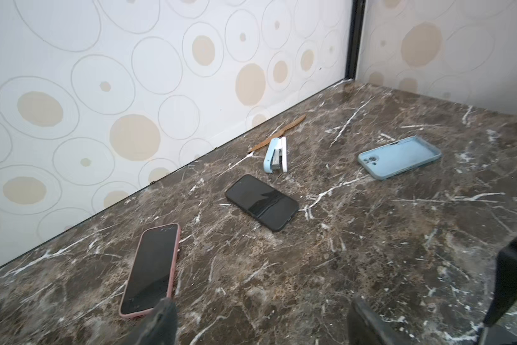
[request] If someone pokes the left side of the black phone seen at (x=261, y=202) from the camera's perspective, does it slide closer or farther with respect to the pink-cased phone seen at (x=150, y=268)?
[reply] Farther
[request] If I nudge the pink-cased phone seen at (x=150, y=268) away from the blue-white stapler seen at (x=276, y=158), which way does it travel in the photo, left or right?
[reply] Left
